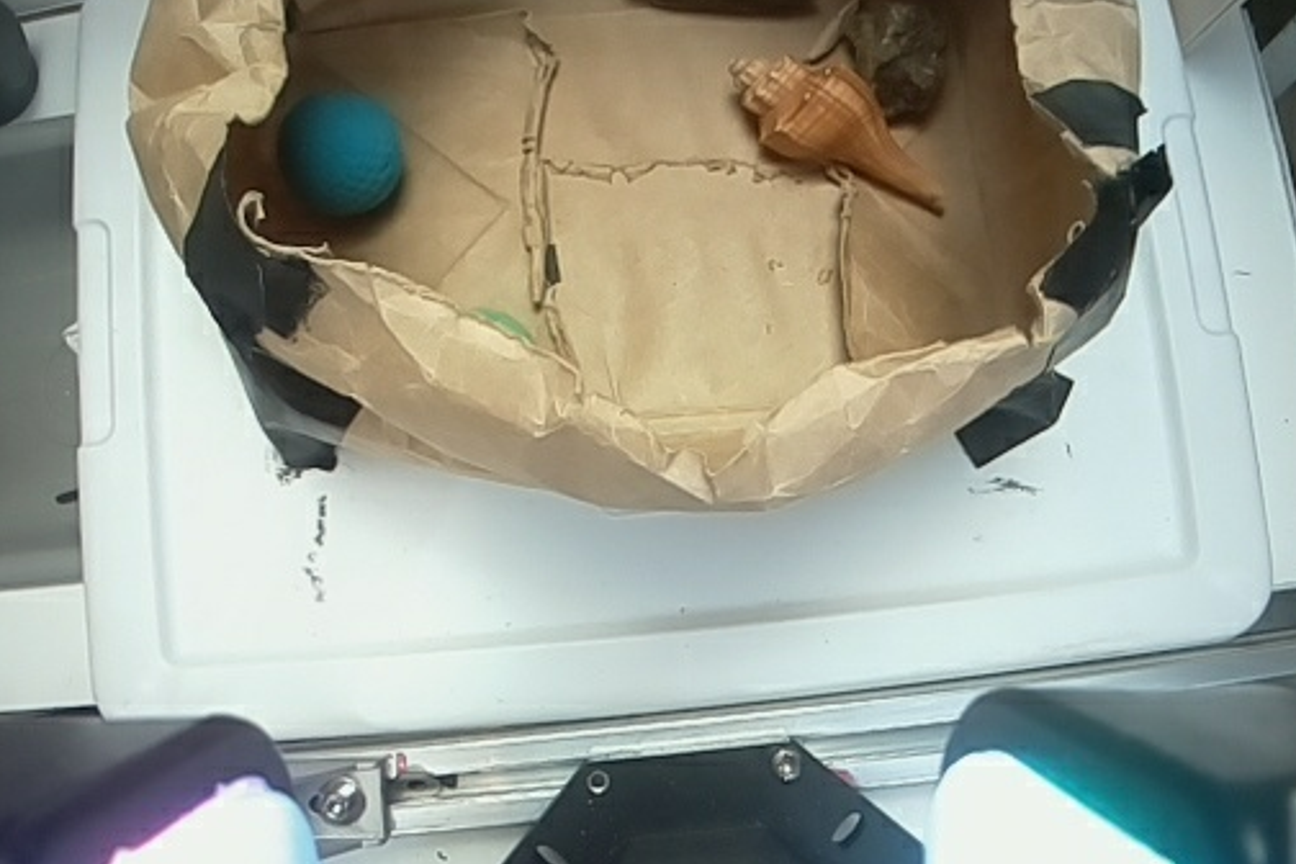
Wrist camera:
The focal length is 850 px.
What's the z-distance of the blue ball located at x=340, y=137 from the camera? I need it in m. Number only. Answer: 0.273
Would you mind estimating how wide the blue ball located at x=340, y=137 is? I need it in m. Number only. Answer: 0.039
